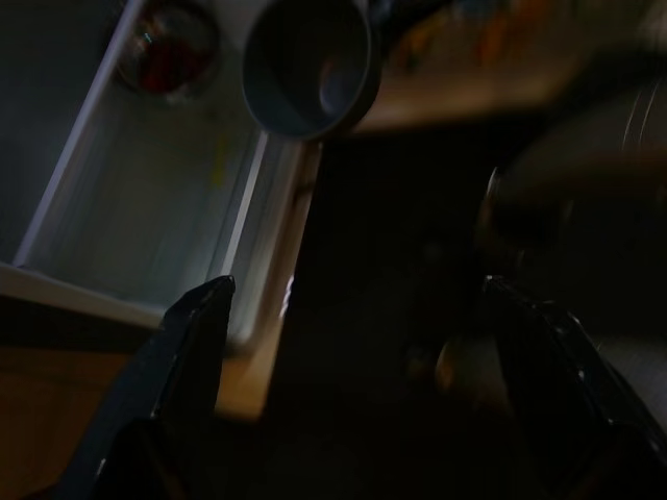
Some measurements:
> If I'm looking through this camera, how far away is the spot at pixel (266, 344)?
810 mm.
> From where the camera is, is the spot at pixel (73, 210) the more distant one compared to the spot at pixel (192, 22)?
No.
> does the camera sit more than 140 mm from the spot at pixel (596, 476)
No.
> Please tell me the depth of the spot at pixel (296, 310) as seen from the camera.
838 mm.
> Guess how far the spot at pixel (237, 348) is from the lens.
728 mm.
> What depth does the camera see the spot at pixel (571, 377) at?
73 mm.
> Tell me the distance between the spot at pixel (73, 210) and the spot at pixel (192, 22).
337 mm.
